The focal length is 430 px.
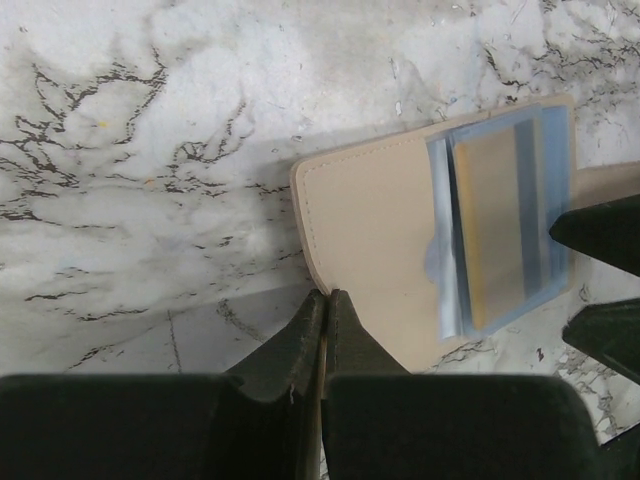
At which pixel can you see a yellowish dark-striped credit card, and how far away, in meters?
[492, 230], 0.185 meters

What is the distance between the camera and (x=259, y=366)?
0.082 metres

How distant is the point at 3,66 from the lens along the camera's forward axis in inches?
4.26

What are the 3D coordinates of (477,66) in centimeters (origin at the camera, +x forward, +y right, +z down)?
(17.5, 6.5, -7.2)

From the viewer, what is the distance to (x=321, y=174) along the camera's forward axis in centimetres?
14.0

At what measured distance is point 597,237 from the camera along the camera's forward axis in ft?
0.613

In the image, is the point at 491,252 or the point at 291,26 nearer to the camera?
the point at 291,26

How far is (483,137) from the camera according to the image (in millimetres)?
173

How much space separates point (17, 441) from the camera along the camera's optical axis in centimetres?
3.2

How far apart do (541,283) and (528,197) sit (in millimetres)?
48

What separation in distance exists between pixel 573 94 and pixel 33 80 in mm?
221

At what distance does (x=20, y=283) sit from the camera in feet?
0.386

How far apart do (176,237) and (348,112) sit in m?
0.071

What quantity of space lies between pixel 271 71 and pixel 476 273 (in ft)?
0.387

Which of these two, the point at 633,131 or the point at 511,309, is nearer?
the point at 511,309

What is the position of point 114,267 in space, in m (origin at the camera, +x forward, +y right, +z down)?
(0.127, -0.058, 0.008)

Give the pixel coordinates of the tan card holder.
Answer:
[372,230]

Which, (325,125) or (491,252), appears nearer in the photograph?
(325,125)

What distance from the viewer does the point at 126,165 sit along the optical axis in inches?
4.88
